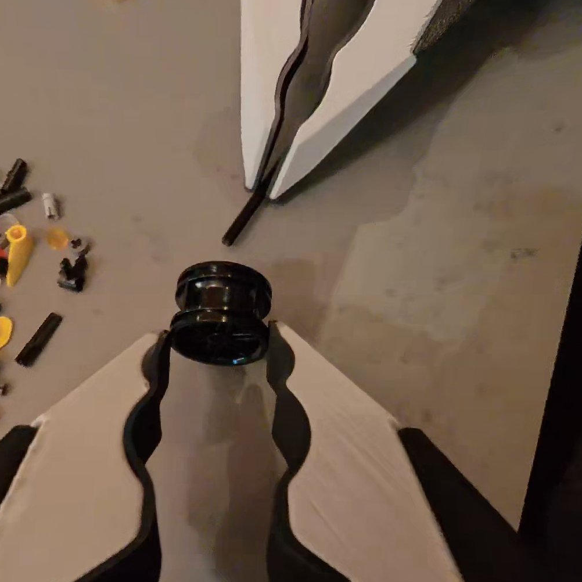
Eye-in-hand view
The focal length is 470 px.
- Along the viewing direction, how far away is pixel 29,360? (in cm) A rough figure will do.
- Roughly 15 centimeters.
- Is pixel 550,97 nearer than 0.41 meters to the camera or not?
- Yes.
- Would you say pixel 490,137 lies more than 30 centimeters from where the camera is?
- No.
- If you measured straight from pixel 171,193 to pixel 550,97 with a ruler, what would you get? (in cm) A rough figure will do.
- Roughly 18 centimeters.
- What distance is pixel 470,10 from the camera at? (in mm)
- Roughly 277 millimeters.
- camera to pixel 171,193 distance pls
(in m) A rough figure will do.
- Roughly 0.20 meters.
